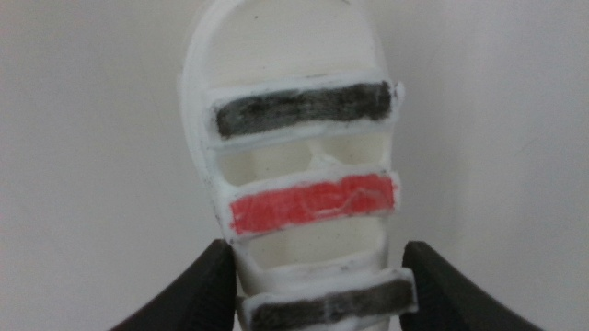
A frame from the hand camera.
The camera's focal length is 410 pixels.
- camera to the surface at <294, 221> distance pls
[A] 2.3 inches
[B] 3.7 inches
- [B]
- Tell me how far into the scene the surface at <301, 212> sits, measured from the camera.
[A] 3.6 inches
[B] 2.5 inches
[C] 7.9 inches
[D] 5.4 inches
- [A]
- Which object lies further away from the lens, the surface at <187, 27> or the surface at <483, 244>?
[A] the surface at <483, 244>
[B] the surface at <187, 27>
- [A]
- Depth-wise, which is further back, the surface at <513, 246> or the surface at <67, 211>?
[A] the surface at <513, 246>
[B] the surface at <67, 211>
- [A]
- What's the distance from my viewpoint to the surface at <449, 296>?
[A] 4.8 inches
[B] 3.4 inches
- [B]
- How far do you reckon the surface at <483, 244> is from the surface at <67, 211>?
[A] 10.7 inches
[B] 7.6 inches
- [B]
